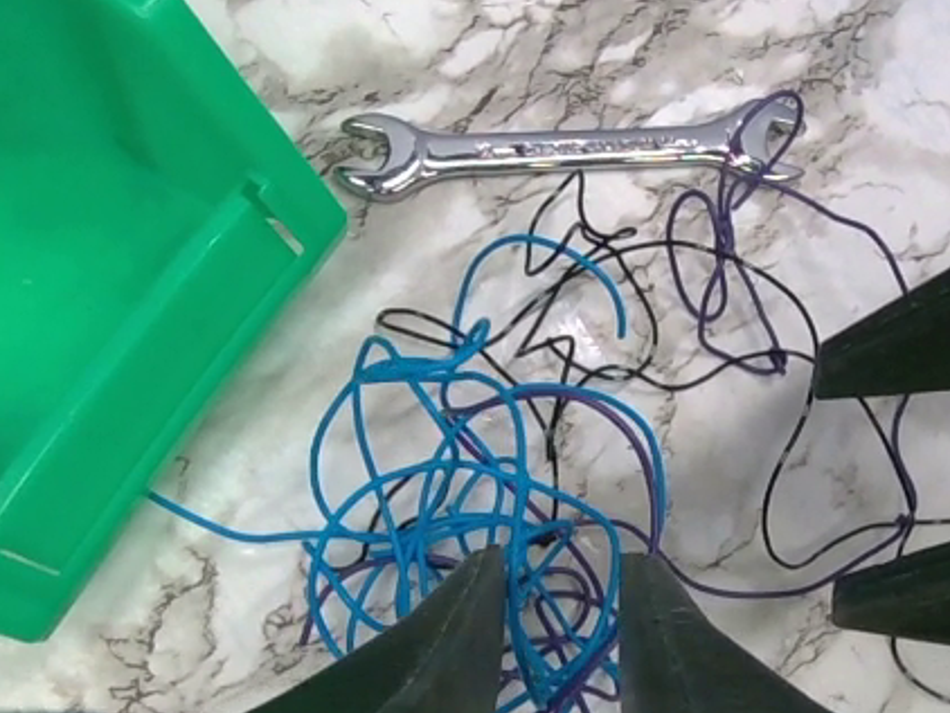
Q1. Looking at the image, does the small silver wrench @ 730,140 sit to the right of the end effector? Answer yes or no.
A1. yes

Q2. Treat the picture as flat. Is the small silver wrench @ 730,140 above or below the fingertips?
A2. above

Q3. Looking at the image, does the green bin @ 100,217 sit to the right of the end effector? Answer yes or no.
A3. no

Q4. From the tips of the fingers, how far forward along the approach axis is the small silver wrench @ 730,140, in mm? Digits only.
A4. 180

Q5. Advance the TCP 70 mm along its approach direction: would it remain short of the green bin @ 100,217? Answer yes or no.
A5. yes

